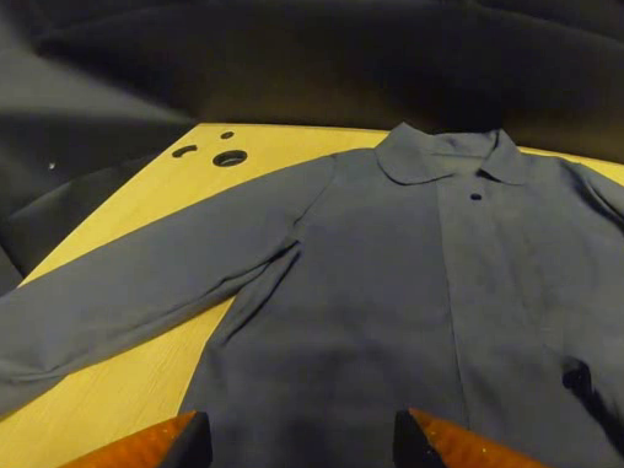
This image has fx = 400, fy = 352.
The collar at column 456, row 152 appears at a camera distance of 52.7 cm.
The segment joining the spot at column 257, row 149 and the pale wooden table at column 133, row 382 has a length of 44.7 cm.
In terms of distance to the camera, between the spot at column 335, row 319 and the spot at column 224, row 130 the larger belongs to the spot at column 224, row 130.
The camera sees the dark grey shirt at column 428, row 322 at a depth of 29.3 cm.
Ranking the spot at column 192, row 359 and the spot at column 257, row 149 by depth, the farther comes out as the spot at column 257, row 149.
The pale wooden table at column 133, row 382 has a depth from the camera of 27.5 cm.
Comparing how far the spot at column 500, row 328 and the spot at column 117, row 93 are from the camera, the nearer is the spot at column 500, row 328.
